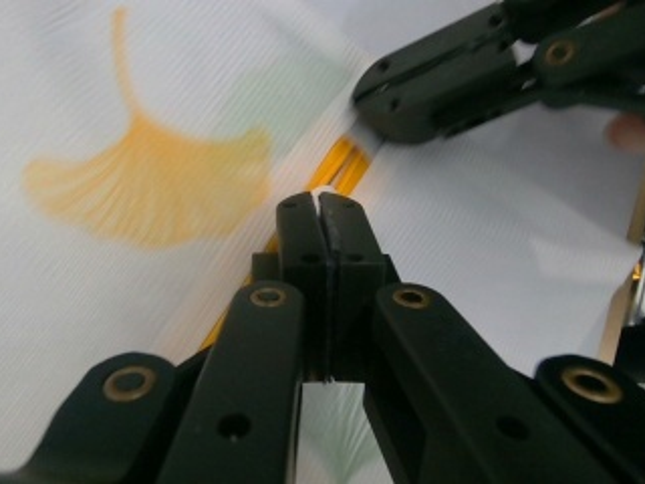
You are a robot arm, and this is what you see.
| 3D dist point (1, 212) to point (43, 406) | 1.6 inches |
| shallower of point (43, 406) and point (442, 49) | Point (43, 406) |
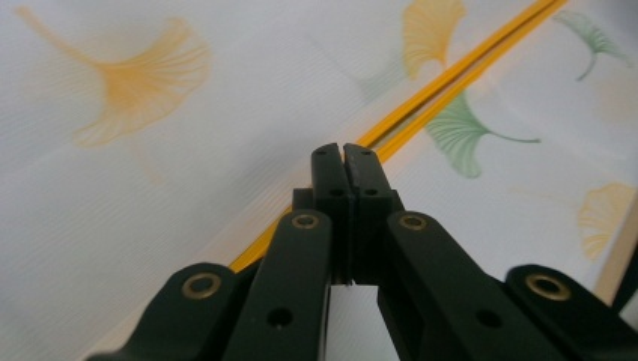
| 3D dist point (592, 211) to point (580, 194) | 0.4 inches |
| shallower of point (580, 194) and point (190, 163) | Point (190, 163) |
